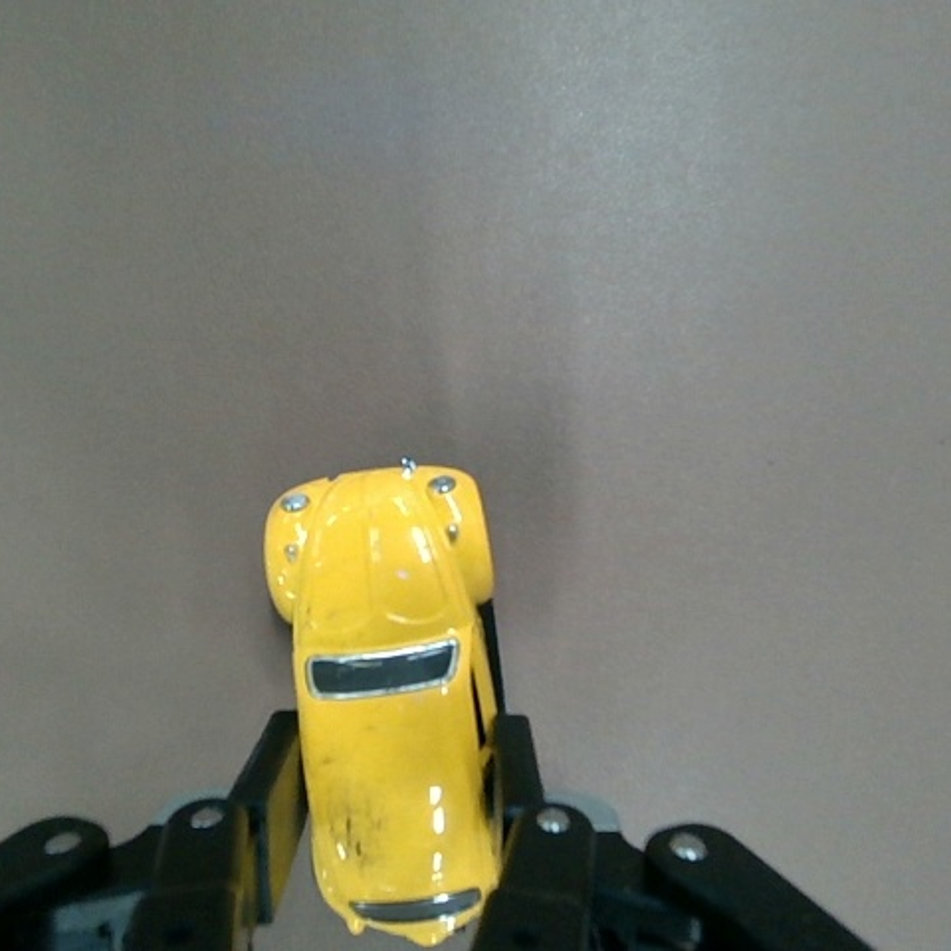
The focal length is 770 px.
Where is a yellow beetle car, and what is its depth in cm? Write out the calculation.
Pixel: (385, 684)
Opposite edges: (299, 722), (497, 689)
Apparent size = √((497 − 299)² + (722 − 689)²) = 201 px
Physical size ≈ 4.0 cm
Distance from the camera = focal length × physical size ÷ apparent size = 770 × 4.0 ÷ 201 = 15.3 cm
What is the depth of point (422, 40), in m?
0.178
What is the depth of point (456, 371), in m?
0.179
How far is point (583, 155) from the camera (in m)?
0.178
